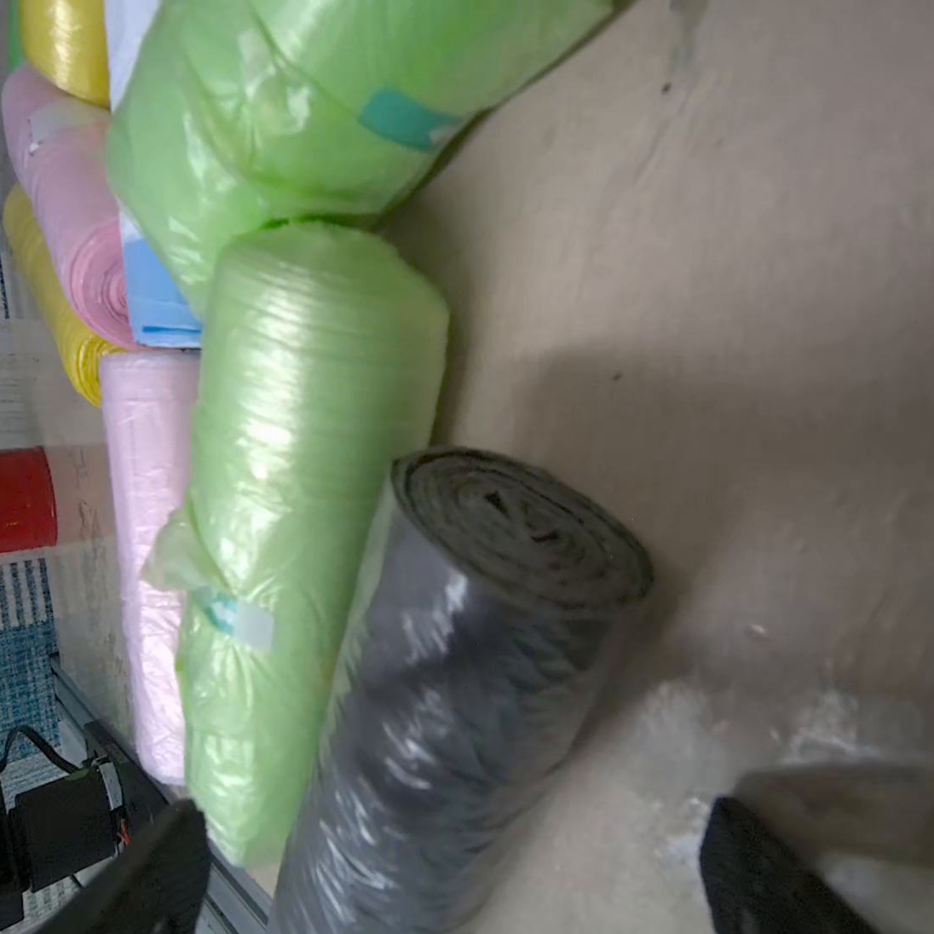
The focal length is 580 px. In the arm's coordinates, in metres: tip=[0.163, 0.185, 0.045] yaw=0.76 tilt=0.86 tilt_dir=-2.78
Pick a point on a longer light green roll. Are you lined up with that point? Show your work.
Longer light green roll: pixel (322, 346)
Going straight down, the gripper lands at: (473, 819)
Offset right in the image ≈ -0.035 m
Offset up in the image ≈ 0.075 m
Image right, in the arm's axes = (cos(yaw), sin(yaw)) = (cos(0.76), sin(0.76)) = (0.725, 0.689)
Image up, in the arm's axes = (-sin(yaw), cos(yaw)) = (-0.689, 0.725)
Move = offset right · image right + offset up · image up = -0.035 · (0.725, 0.689) + 0.075 · (-0.689, 0.725) = (-0.077, 0.030) m
New position = tip + move = (0.163, 0.185) + (-0.077, 0.030) = (0.086, 0.215) m
Distance to move = √((-0.077)² + 0.030²) = 0.083 m
Lined up (within 0.02 m)? 0.083 ≥ 0.02, so no
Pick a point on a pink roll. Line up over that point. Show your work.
Pink roll: pixel (55, 126)
Going straight down, the gripper lands at: (473, 819)
Offset right in the image ≈ -0.201 m
Offset up in the image ≈ 0.157 m
Image right, in the arm's axes = (cos(yaw), sin(yaw)) = (cos(0.76), sin(0.76)) = (0.725, 0.689)
Image up, in the arm's axes = (-sin(yaw), cos(yaw)) = (-0.689, 0.725)
Move = offset right · image right + offset up · image up = -0.201 · (0.725, 0.689) + 0.157 · (-0.689, 0.725) = (-0.254, -0.025) m
New position = tip + move = (0.163, 0.185) + (-0.254, -0.025) = (-0.091, 0.160) m
Distance to move = √((-0.254)² + (-0.025)²) = 0.255 m
Lined up before the move (within 0.02 m)? 0.255 ≥ 0.02, so no
